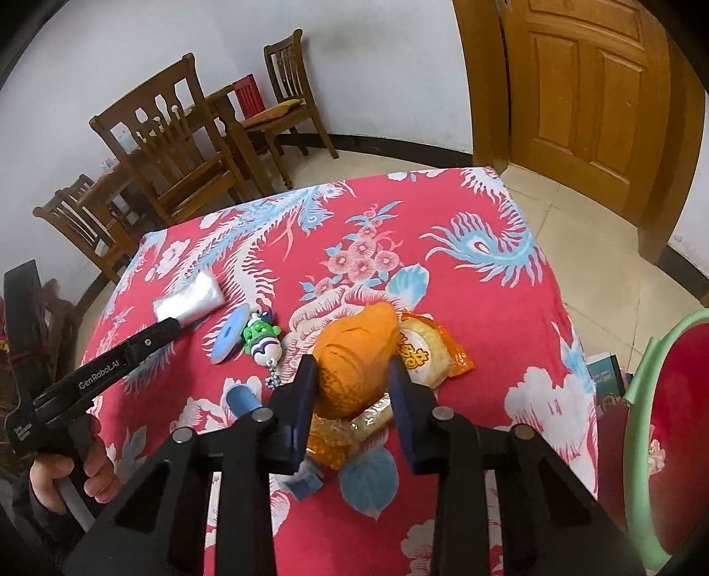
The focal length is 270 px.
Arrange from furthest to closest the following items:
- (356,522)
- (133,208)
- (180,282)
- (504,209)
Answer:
(133,208) → (180,282) → (504,209) → (356,522)

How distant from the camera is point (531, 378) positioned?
124mm

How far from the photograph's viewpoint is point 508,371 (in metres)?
0.131

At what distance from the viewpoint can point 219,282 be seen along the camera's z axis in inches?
9.75

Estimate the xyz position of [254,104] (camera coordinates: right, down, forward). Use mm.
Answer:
(-762, -1477, 1650)

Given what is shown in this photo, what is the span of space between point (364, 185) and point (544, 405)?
26.5cm

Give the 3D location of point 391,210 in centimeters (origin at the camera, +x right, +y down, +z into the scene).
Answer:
(3.7, -7.8, 24.4)

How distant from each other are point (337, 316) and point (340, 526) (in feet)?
0.440

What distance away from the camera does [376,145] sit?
1.452 meters

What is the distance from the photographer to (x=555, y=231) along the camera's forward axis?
83.4 cm

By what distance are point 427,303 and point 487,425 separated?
8.6 cm

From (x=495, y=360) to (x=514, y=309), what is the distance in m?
0.039

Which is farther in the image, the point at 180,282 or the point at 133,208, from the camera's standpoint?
the point at 133,208

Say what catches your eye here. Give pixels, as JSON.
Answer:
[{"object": "bin", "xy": [643, 386]}]

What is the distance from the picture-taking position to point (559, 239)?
2.655ft

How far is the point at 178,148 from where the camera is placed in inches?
29.12

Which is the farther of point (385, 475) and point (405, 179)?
point (405, 179)

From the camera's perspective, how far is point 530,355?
0.131m
